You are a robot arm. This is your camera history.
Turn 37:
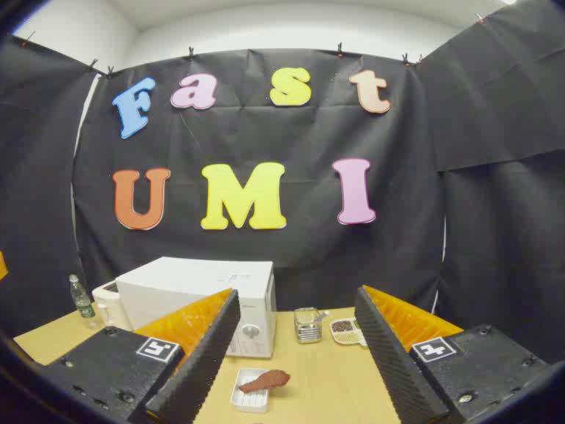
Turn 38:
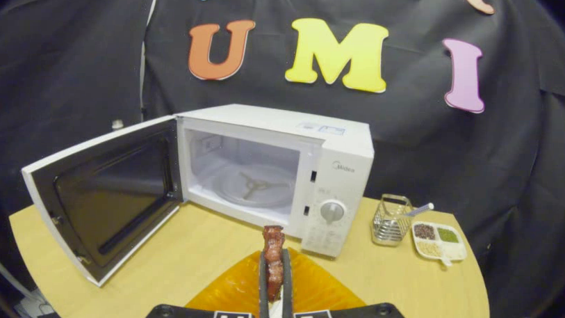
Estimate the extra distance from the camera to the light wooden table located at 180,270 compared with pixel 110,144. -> The light wooden table located at 180,270 is farther by 1.7 in.
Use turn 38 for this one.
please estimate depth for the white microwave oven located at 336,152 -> Maybe 12.9 in.
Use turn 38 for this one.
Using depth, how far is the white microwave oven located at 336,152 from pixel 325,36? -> 24.0 in
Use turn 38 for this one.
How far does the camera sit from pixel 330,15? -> Somewhere near 25.7 in.
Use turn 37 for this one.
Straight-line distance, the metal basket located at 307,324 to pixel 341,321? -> My estimate is 6.2 in.
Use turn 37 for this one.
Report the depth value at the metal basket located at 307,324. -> Depth: 24.3 in.
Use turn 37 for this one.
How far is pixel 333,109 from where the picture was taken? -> Depth: 37.4 in.
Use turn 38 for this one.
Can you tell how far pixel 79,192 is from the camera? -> I'd say 8.3 in.
